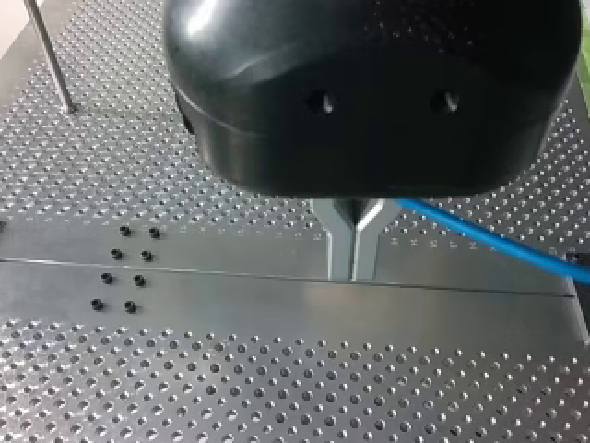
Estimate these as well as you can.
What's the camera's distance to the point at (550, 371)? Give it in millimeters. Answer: about 475 mm
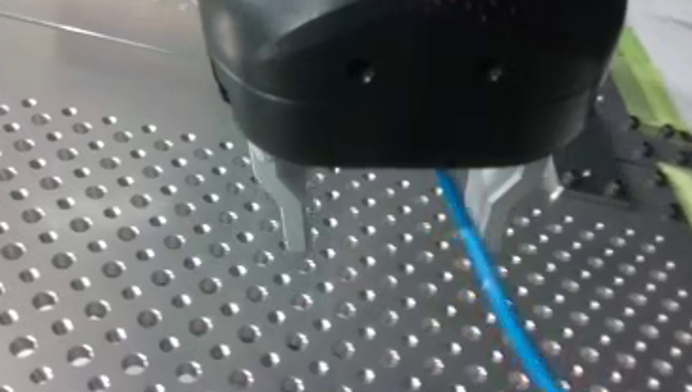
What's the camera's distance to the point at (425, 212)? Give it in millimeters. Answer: about 310 mm
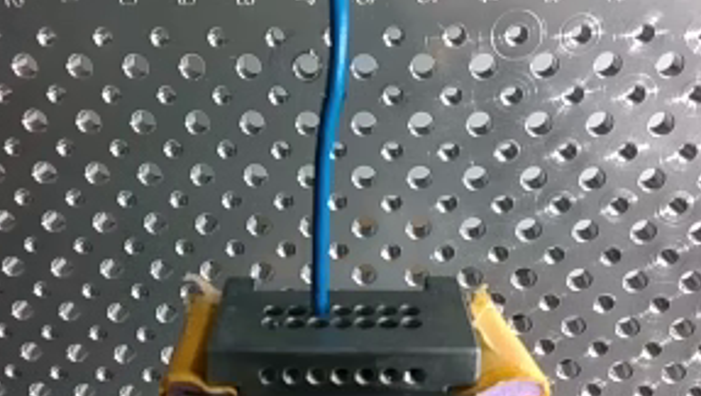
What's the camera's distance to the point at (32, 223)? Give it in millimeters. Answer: about 283 mm
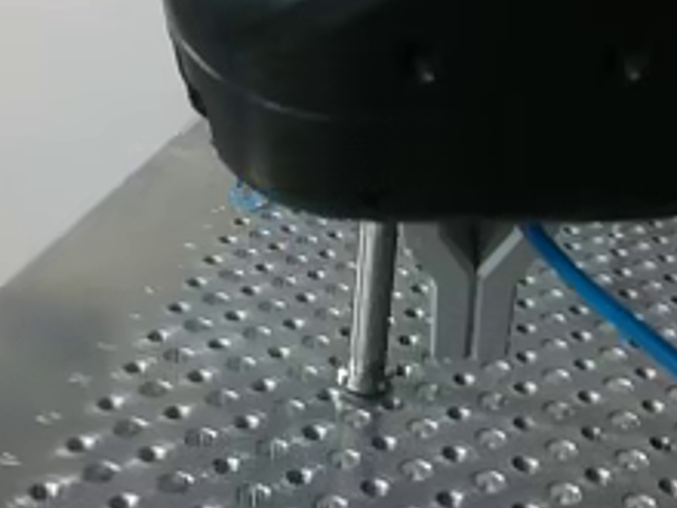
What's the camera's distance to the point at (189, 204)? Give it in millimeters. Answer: about 412 mm
